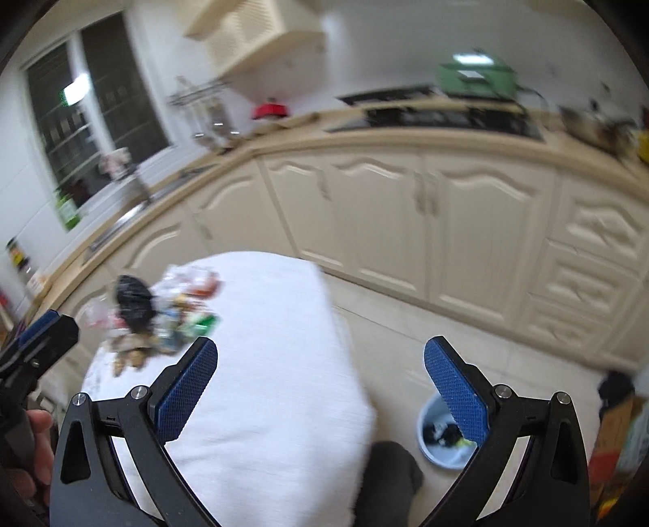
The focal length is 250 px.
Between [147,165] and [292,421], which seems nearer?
[292,421]

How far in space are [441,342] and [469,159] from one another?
63.5 centimetres

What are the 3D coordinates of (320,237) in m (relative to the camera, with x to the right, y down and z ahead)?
(0.010, -0.141, 1.227)

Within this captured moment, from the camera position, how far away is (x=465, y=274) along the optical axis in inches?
30.84

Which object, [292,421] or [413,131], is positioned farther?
[413,131]

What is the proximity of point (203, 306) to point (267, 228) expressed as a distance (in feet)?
3.062

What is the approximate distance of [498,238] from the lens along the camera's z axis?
1.992 feet

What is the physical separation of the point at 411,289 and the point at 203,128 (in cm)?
156.4

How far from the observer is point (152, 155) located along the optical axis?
3.993 feet

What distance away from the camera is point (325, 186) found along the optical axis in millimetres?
965

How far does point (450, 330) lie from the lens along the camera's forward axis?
952mm

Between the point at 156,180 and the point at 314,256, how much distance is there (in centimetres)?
109.0

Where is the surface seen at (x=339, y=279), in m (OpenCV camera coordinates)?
(0.117, 0.077, 1.381)

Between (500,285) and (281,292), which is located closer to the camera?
(281,292)

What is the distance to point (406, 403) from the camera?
792 millimetres

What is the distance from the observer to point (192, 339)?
335 millimetres

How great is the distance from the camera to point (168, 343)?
1.024 feet
